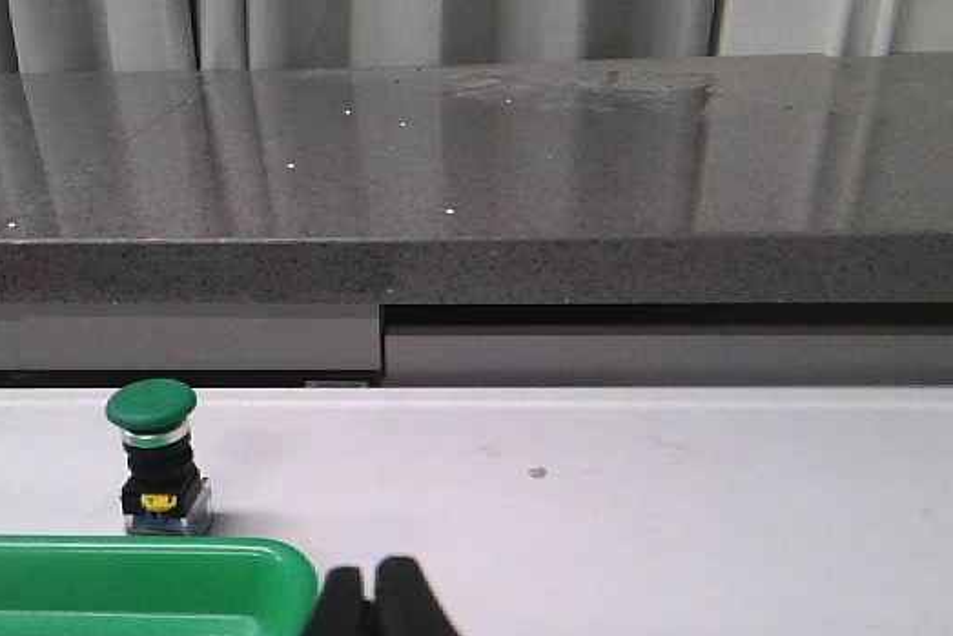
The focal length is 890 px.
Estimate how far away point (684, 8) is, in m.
0.987
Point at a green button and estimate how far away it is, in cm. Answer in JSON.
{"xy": [153, 405], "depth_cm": 38.5}
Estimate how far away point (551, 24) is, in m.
0.994
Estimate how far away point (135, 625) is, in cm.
37.5
